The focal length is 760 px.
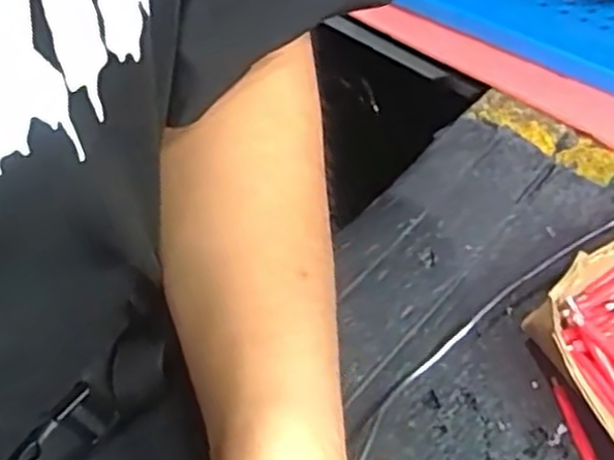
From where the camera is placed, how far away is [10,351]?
268mm

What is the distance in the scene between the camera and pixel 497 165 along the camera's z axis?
0.443 m

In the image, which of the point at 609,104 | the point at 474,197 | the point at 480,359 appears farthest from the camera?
the point at 609,104

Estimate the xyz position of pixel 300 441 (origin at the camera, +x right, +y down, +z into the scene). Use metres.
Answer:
(-0.002, 0.071, 0.255)

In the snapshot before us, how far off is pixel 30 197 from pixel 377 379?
0.643 feet

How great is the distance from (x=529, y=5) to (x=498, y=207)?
18.1 cm

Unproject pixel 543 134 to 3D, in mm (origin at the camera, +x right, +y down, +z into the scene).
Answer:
(145, -58, 470)

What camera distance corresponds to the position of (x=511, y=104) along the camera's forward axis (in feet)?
1.588

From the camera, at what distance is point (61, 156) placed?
214 millimetres

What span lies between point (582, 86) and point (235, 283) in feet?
1.003

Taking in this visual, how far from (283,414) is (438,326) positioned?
0.457ft

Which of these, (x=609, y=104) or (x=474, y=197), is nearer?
(x=474, y=197)

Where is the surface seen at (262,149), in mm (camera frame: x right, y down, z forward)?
(-18, -33, 312)

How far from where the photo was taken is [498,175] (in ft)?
1.446

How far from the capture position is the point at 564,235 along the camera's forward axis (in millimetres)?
415

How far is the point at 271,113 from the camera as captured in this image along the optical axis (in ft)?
1.043

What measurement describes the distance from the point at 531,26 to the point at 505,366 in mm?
263

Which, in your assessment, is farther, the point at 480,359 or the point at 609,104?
the point at 609,104

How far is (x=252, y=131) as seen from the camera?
313 mm

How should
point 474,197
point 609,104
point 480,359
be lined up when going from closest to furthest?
point 480,359 < point 474,197 < point 609,104

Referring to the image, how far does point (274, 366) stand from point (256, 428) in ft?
0.079

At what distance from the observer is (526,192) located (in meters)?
0.435
